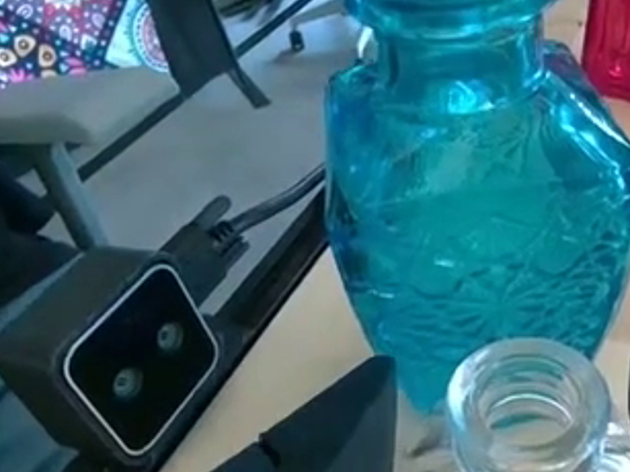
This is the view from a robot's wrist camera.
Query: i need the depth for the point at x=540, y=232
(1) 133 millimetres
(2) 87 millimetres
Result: (1)
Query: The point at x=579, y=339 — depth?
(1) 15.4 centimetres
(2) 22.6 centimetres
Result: (1)
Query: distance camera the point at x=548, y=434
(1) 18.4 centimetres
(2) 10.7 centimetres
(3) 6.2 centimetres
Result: (2)
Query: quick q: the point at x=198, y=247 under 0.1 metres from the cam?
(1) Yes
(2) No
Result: (2)
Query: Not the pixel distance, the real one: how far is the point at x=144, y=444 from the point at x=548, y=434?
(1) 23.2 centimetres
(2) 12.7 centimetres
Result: (2)
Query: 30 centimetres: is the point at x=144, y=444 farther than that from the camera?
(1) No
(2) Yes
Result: (1)
